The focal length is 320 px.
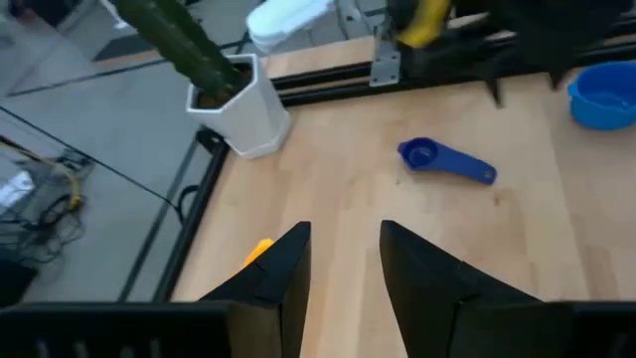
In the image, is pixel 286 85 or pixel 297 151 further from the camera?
pixel 286 85

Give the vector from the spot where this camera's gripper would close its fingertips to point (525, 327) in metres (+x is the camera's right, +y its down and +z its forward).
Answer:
(0.018, 0.001, -0.066)

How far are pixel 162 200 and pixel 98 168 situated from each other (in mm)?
960

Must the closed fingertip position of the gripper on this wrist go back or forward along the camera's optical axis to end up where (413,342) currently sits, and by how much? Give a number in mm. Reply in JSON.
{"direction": "back", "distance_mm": 28}

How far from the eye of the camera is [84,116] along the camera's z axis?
306.7 cm

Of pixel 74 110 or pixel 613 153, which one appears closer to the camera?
pixel 613 153

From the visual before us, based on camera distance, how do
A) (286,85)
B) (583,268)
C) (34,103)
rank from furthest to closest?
(34,103), (286,85), (583,268)

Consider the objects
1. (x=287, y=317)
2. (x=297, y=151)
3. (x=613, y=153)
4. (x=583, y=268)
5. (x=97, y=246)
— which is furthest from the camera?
(x=97, y=246)

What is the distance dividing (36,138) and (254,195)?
12.223ft

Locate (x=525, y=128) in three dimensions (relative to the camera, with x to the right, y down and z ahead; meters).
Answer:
(0.287, -0.075, 0.448)

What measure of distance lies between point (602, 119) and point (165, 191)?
86.67 inches

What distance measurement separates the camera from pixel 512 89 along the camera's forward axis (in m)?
0.489

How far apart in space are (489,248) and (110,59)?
4124 millimetres

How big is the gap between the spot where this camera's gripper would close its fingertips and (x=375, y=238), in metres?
0.340

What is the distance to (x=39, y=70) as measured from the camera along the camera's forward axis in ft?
12.846

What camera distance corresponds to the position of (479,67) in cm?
26.9

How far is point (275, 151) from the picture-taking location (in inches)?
23.37

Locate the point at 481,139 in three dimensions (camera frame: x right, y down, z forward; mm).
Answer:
(232, -62, 463)

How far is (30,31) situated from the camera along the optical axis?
4326 mm

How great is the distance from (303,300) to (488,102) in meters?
0.508

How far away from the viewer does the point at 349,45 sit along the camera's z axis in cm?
68.1

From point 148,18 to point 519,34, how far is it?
39.5 cm

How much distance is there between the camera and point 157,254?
6.247 ft

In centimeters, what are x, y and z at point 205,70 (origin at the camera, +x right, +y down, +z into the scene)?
(-16.5, -16.0, 45.7)

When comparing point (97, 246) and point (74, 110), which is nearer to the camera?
point (97, 246)

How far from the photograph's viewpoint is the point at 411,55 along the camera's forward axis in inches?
11.07

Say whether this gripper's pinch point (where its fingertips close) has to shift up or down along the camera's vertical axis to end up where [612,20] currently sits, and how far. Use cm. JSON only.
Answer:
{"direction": "up", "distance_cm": 11.4}
